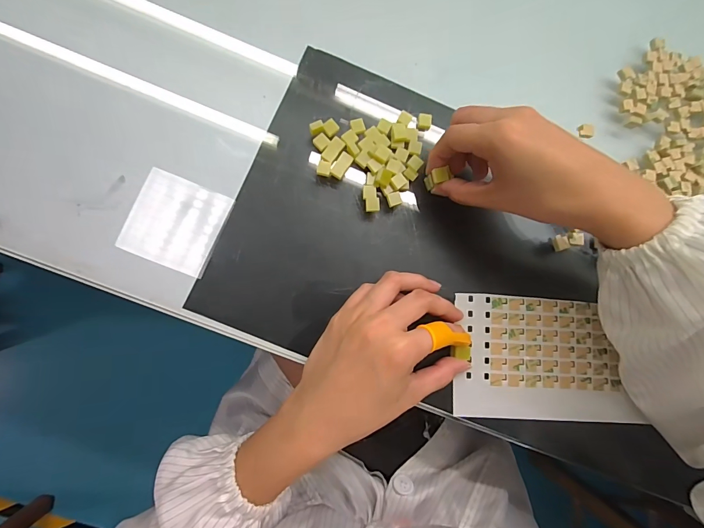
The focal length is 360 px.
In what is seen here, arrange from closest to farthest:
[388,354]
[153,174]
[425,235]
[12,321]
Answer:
[388,354], [425,235], [12,321], [153,174]

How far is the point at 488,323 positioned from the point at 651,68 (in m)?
0.282

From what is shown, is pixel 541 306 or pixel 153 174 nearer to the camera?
pixel 541 306

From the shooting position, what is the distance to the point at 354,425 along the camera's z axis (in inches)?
8.79

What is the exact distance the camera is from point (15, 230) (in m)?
1.414

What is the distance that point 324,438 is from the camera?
227 mm

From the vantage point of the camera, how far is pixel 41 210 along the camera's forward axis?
1.582 meters

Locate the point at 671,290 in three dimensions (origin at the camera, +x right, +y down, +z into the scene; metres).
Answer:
(0.182, 0.015, 0.203)

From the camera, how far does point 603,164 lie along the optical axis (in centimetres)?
21.9

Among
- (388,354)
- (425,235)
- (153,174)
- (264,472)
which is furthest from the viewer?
(153,174)

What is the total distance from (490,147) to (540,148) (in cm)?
2.8

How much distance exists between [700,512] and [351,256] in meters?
0.317

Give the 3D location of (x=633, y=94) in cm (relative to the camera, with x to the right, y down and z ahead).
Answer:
(25.2, -15.2, 31.9)

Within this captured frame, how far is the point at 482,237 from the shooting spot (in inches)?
13.02

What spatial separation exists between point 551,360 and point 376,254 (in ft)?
0.542

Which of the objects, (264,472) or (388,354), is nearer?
(388,354)

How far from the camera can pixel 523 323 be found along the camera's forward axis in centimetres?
28.7

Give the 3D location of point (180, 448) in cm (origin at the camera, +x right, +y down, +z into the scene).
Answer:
(-13.5, 14.5, 28.1)

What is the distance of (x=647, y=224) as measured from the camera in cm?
20.6

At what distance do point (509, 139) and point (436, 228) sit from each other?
11.7 cm

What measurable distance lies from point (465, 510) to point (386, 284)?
10.56 inches

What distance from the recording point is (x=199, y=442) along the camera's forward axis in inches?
11.22

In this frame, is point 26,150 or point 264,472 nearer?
point 264,472
